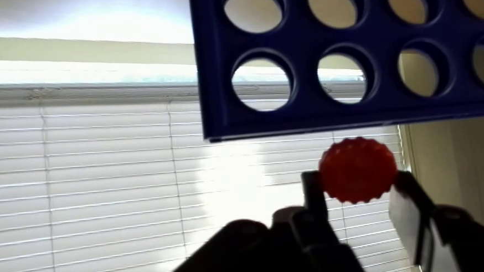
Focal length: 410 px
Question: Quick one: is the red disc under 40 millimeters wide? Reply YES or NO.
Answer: YES

